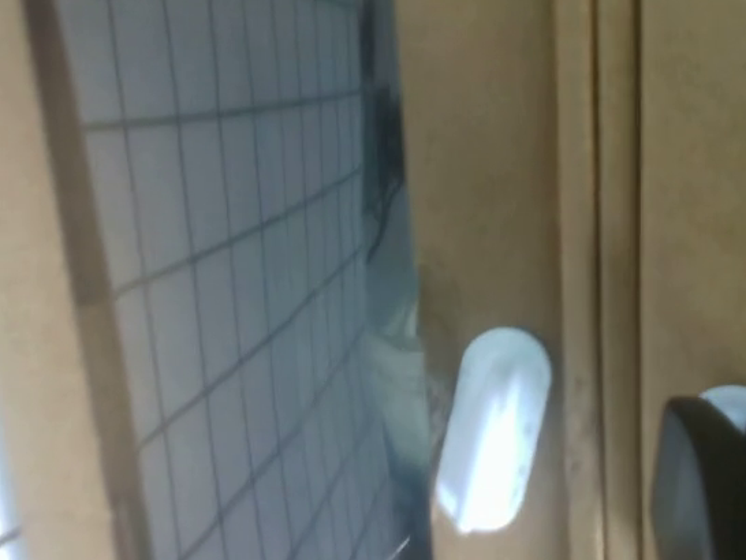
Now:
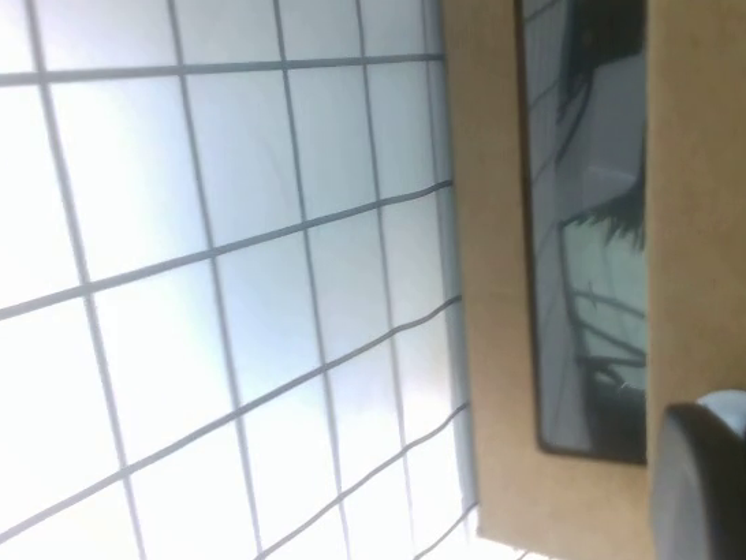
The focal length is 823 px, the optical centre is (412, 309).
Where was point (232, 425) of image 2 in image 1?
out of view
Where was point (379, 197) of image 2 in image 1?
out of view
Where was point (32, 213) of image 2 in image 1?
out of view
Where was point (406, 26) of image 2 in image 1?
out of view
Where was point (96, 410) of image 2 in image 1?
out of view
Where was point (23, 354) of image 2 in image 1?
out of view
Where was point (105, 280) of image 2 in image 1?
out of view
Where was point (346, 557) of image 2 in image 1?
out of view
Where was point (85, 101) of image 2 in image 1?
out of view
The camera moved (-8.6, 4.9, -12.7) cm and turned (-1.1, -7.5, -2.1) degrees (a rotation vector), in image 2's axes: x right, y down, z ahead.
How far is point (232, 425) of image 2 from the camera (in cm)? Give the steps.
In image 1: out of view, so can't triangulate
Depth ≈ 24.4 cm
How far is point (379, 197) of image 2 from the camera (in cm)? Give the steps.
In image 1: out of view, so can't triangulate
Depth ≈ 29.7 cm
